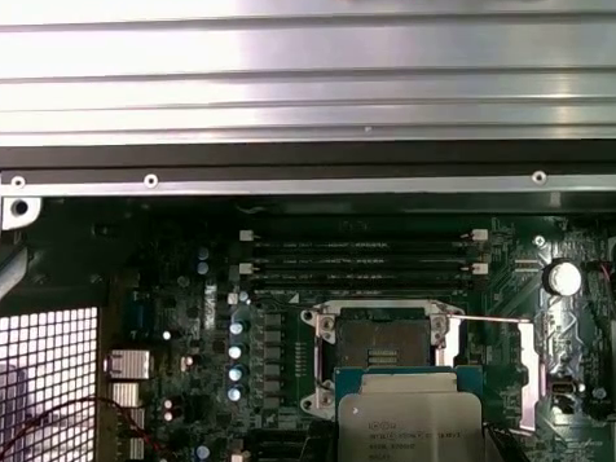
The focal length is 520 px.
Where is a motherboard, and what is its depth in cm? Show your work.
Location: (246, 312)
Edge pixels: (113, 349), (610, 358)
Span in the image = sqrt((610 - 113)^2 + (358 - 349)^2) = 497 px
Actual span ≈ 30.2 cm
Distance from the camera = focal length * actual span / span in the image = 520 * 30.2 / 497 = 31.6 cm
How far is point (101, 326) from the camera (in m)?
0.297
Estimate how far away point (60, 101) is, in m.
0.368
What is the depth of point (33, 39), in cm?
37.3
